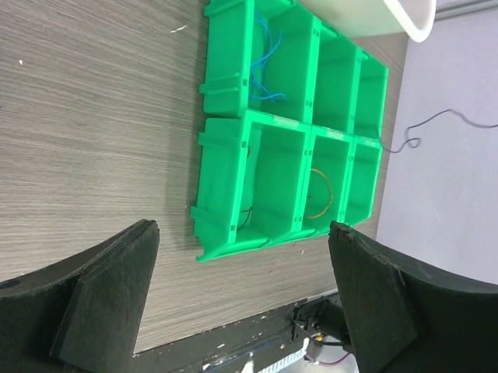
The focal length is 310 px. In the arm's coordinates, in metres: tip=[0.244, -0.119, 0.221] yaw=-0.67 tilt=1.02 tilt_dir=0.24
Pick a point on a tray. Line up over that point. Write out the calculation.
Tray: pixel (226, 155)
Spot straight below the gripper: (92, 186)
Gap right in the image ~ 0.119 m
Gap up in the image ~ 0.029 m
Image right, in the arm's axes = (cos(yaw), sin(yaw)) = (cos(-0.67), sin(-0.67)) = (0.784, -0.621)
Image up, in the arm's axes = (-sin(yaw), cos(yaw)) = (0.621, 0.784)
Move = gap right * image right + gap up * image up = 0.119 * (0.784, -0.621) + 0.029 * (0.621, 0.784) = (0.111, -0.051) m
Goal = tip + move = (0.244, -0.119) + (0.111, -0.051) = (0.355, -0.170) m
Length of the move = sqrt(0.111**2 + (-0.051)**2) = 0.122 m
Lined up before the move (within 0.02 m)? 0.122 >= 0.02, so no
